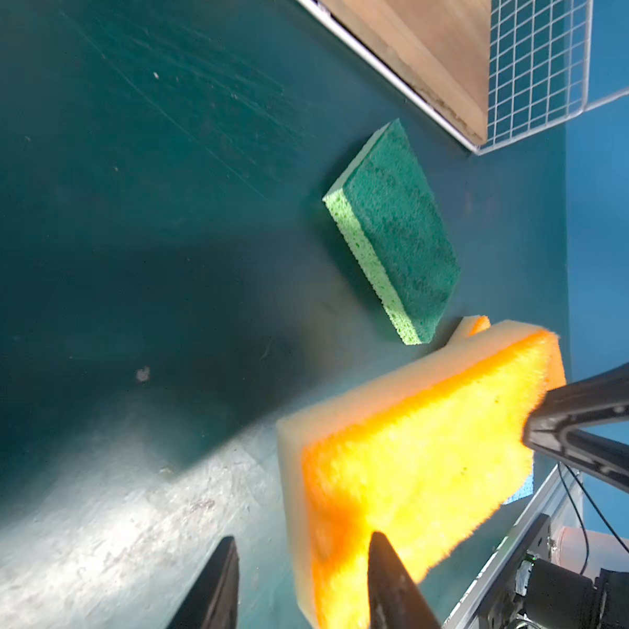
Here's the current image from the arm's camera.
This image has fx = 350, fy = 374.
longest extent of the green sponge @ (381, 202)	11.6 cm
